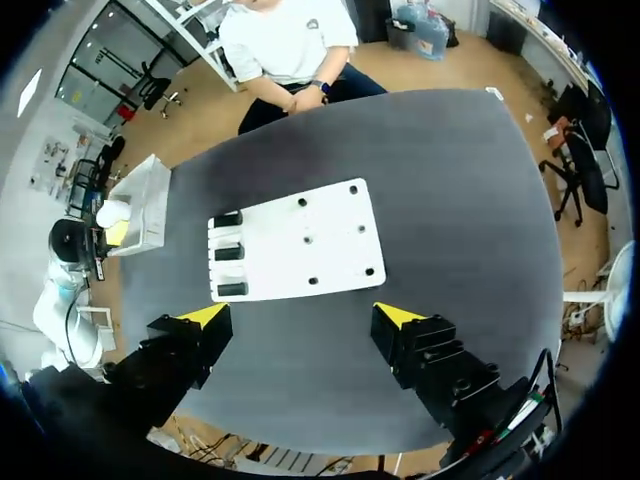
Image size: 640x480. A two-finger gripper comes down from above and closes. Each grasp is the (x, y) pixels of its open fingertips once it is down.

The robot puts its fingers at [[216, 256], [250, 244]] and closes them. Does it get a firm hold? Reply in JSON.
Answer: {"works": true}

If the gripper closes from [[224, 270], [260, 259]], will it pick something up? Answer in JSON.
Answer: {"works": false, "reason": "misses"}

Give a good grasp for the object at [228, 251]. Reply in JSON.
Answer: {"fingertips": [[232, 243], [234, 267]]}

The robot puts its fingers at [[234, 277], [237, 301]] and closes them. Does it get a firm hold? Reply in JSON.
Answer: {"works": true}

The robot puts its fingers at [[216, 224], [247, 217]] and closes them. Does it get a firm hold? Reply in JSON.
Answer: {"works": true}

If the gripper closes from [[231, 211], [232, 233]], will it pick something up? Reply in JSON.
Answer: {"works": true}

